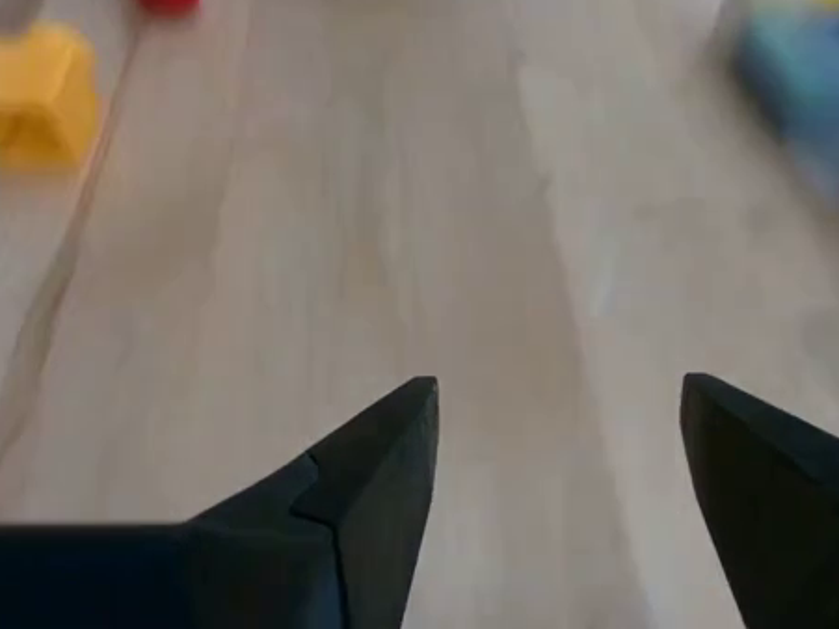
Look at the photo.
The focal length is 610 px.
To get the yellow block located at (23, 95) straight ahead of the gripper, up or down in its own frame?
up

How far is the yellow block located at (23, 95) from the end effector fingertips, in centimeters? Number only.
22.9

